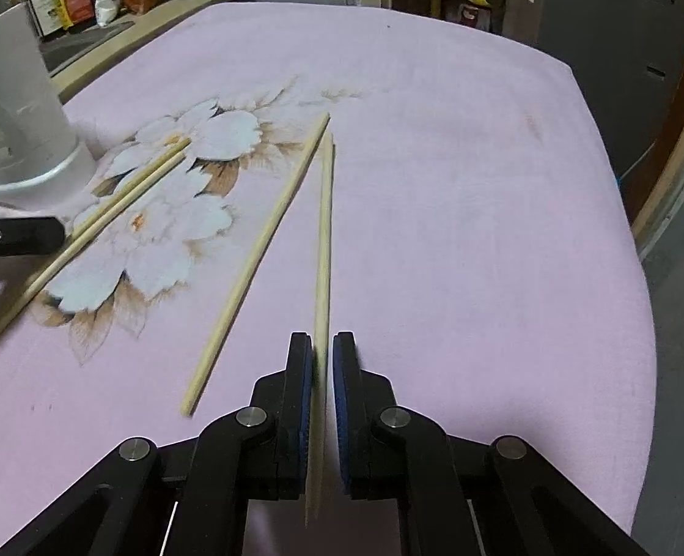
**Question:** What's the camera's distance to the surface at 119,275 (centimetres)? Return JSON.
**Answer:** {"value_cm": 15.3}

**Question:** Compute the depth of the surface at 395,23 in camera coordinates. Use centimetres. Return JSON.
**Answer:** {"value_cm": 31.4}

**Question:** Depth estimate for the surface at 465,367, please. Use centimetres. Return JSON.
**Answer:** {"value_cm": 12.8}

